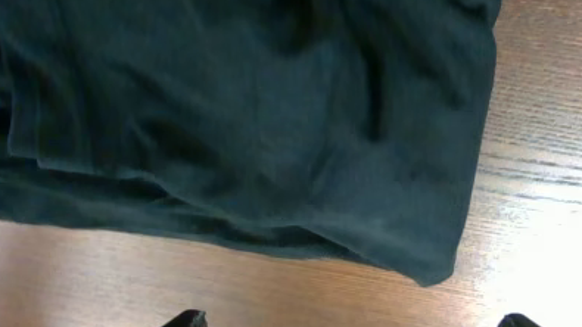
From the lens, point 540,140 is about 22.0 centimetres away.
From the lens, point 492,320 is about 27.7 centimetres away.
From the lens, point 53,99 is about 23.6 centimetres away.
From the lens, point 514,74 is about 21.0 centimetres away.
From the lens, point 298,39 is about 20.1 centimetres away.
